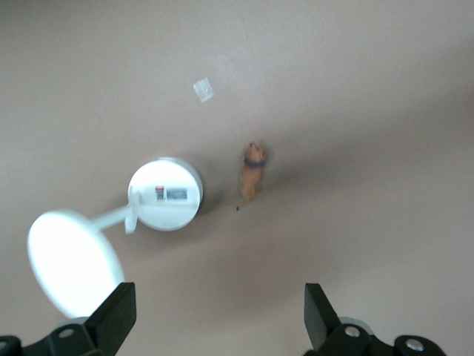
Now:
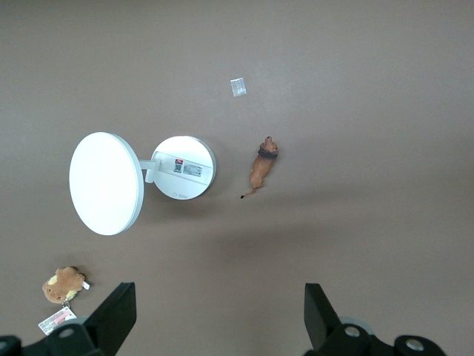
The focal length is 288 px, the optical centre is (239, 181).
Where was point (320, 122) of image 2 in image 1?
[305, 108]
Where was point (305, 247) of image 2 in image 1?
[316, 243]
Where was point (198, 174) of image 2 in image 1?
[185, 197]
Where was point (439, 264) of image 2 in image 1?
[461, 228]
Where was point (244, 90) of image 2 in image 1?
[211, 92]
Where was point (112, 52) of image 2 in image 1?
[49, 82]
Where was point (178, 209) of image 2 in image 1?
[174, 235]
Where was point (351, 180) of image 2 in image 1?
[352, 164]
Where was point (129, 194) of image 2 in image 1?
[106, 277]
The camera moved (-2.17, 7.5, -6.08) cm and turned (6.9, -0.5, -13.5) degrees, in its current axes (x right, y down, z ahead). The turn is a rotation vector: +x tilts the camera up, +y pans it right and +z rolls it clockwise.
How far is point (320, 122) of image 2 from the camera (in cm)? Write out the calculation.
Match in image 1: (305, 108)
Lens distortion: small
With the camera's turn undone = (305, 108) rotated by (-6.9, 0.5, 13.5) degrees = (317, 161)
Parallax in y = 161 - 122 = 39 px
Pixels from centre = 161 - 181 = -20 px
Depth = (focal length * move down - pixels from centre * move ahead) / parallax = (288 * 7.5 - (-20) * (-6.08)) / 39 = (2160 - 121.6) / 39 = 2038.4 / 39 = 52.3 cm
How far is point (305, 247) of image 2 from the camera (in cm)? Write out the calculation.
Match in image 1: (316, 243)
Lens distortion: small
With the camera's turn undone = (316, 243) rotated by (-6.9, 0.5, 13.5) degrees = (300, 298)
Parallax in y = 298 - 247 = 51 px
Pixels from centre = 298 - 181 = 117 px
Depth = (focal length * move down - pixels from centre * move ahead) / parallax = (288 * 7.5 - 117 * (-6.08)) / 51 = (2160 - (-711.36)) / 51 = 2871.36 / 51 = 56.3 cm
